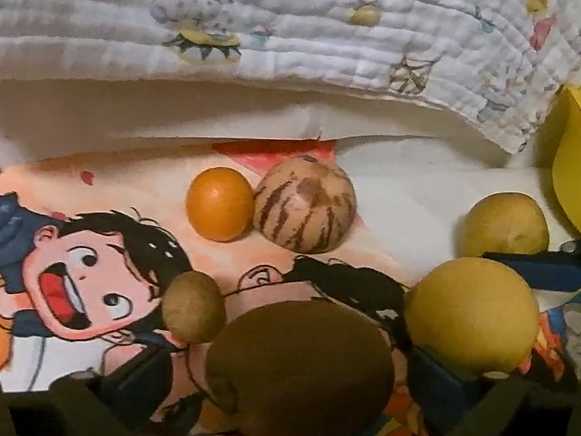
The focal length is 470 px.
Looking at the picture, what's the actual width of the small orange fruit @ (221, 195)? Approx. 33 millimetres.
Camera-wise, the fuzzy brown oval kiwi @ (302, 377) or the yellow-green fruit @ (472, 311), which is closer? The fuzzy brown oval kiwi.
